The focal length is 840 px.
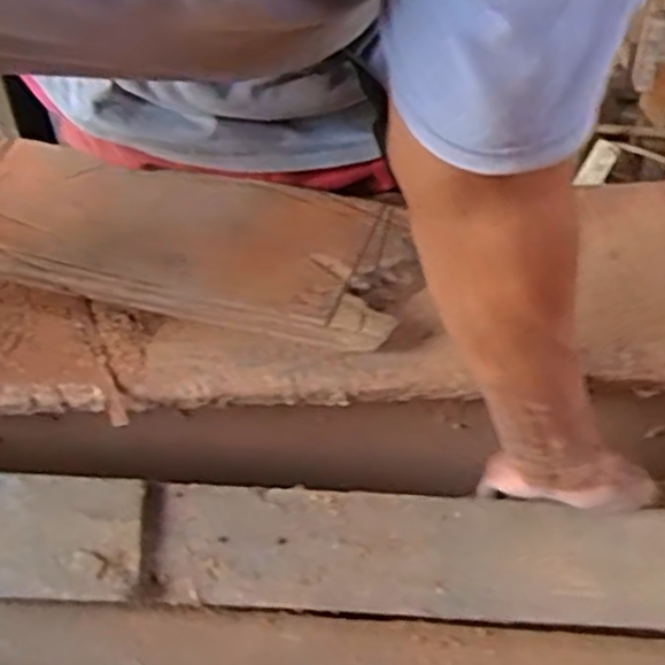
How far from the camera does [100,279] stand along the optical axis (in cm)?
60.0

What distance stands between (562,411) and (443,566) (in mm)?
156

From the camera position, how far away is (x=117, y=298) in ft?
1.950

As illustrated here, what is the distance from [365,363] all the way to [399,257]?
0.084m

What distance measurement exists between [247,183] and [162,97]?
0.284 feet

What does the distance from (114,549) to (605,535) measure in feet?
1.166

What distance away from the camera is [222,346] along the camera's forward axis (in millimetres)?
590

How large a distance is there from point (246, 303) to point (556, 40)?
1.066 ft

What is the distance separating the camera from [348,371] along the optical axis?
0.572 meters

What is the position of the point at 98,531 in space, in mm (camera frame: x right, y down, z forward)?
(-170, 144, 609)

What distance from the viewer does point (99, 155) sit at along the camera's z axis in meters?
0.664

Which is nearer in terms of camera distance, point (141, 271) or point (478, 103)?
point (478, 103)

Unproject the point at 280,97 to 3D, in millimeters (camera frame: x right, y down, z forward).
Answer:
(-36, -165, 590)

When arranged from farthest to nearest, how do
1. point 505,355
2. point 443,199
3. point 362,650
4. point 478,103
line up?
1. point 362,650
2. point 505,355
3. point 443,199
4. point 478,103

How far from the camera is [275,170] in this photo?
638 mm

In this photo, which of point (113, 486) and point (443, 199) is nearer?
point (443, 199)

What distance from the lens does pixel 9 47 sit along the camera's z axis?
0.349 m

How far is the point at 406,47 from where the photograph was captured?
0.332 meters

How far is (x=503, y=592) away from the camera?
591 mm

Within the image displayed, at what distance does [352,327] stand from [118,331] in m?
0.169

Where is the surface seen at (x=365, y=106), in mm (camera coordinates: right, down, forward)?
(24, -166, 616)

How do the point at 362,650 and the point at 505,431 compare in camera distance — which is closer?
the point at 505,431

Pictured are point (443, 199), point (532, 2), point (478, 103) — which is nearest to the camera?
point (532, 2)
